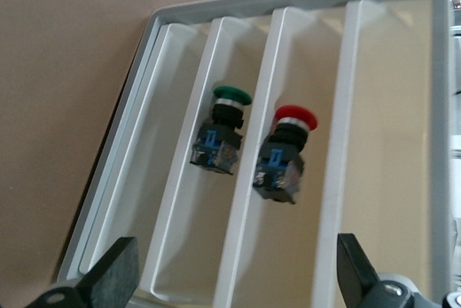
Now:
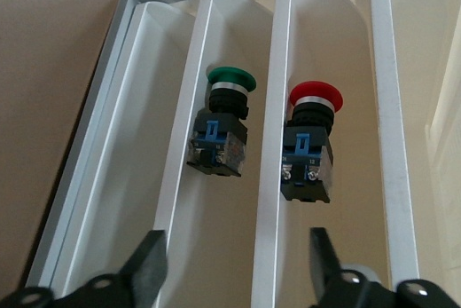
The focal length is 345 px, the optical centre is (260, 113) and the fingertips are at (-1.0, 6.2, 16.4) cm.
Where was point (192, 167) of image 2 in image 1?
[194, 165]
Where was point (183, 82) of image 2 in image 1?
[191, 97]
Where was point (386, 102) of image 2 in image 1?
[336, 134]
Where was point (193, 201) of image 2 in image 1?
[194, 190]
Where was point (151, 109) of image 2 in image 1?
[169, 112]
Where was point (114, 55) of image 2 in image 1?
[141, 69]
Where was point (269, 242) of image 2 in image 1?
[236, 231]
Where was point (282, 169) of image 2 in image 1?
[255, 177]
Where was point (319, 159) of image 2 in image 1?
[285, 171]
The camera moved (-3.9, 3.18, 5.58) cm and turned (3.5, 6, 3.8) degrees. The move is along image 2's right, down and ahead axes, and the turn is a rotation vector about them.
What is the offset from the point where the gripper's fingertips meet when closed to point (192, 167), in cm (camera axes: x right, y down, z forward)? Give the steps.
In image 1: (194, 165)
Lens distortion: small
Corrected for the turn = (194, 165) rotated by (-3.5, -6, -3.8) degrees = (159, 194)
Parallax in x = 159 - 192 = -33 px
Pixels from centre = 159 - 260 = -101 px
Depth = (focal length * move right - pixels from centre * move ahead) / parallax = (345 * (-3.9) - (-101) * 5.58) / (-33) = (-1345.5 - (-563.58)) / (-33) = -781.92 / (-33) = 23.7 cm
Right of the camera = (x - centre x) * depth / focal length = (192 - 260) * 23.7 / 345 = -4.7 cm
Down from the camera = (y - centre y) * depth / focal length = (167 - 113) * 23.7 / 345 = 3.7 cm
Offset = (right, down, depth) - fingertips = (-4.7, 3.7, 23.7) - (-1.0, 6.2, 16.4) = (-3.7, -2.5, 7.3) cm
Between the fingers? no
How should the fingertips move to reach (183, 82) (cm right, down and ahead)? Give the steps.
In image 1: (191, 97)
Lens distortion: small
Corrected for the turn = (191, 97) rotated by (-3.5, -6, -3.8) degrees = (152, 124)
Parallax in y = 124 - 82 = 42 px
Pixels from centre = 124 - 113 = 11 px
Depth = (focal length * move down - pixels from centre * move ahead) / parallax = (345 * 3.18 - 11 * 5.58) / 42 = (1097.1 - 61.38) / 42 = 1035.72 / 42 = 24.7 cm
Right of the camera = (x - centre x) * depth / focal length = (183 - 260) * 24.7 / 345 = -5.5 cm
Down from the camera = (y - centre y) * depth / focal length = (82 - 113) * 24.7 / 345 = -2.2 cm
Offset = (right, down, depth) - fingertips = (-5.5, -2.2, 24.7) - (-1.0, 6.2, 16.4) = (-4.5, -8.4, 8.3) cm
Between the fingers? no
